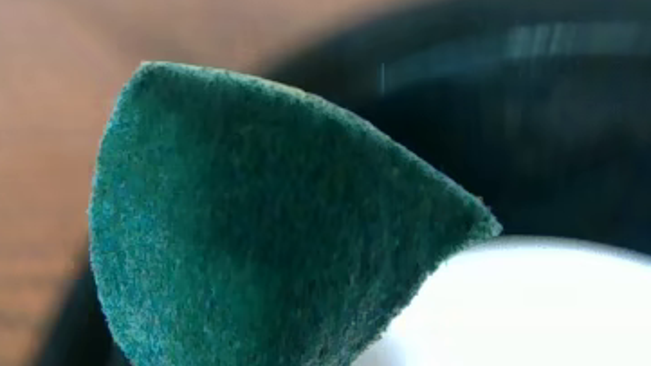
please estimate depth for the green sponge @ (x=251, y=247) Answer: 8.2 centimeters.
Compute the depth of the point at (x=237, y=307) in camera coordinates. Answer: 8.1 centimeters.
Does the point at (x=316, y=255) sit beyond the 4 centimeters mark from the camera? (yes/no) Answer: Yes.
Estimate the depth separation of the point at (x=246, y=31) relative to the point at (x=137, y=201). Answer: 14.0 centimeters.
In the actual world, the green sponge @ (x=251, y=247) is how far from the point at (x=137, y=201)? Answer: 2.0 centimeters.
How far off is the point at (x=127, y=202) from whoever took this picture? Answer: 8.7 centimeters.
Estimate depth: the point at (x=27, y=24). Answer: 22.3 centimeters.
Can you estimate how far the point at (x=633, y=110) is from the point at (x=237, y=307)? Answer: 17.7 centimeters.
